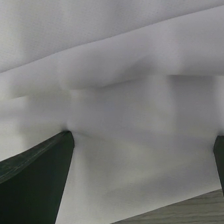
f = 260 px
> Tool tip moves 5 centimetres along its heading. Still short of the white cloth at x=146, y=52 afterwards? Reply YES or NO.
NO.
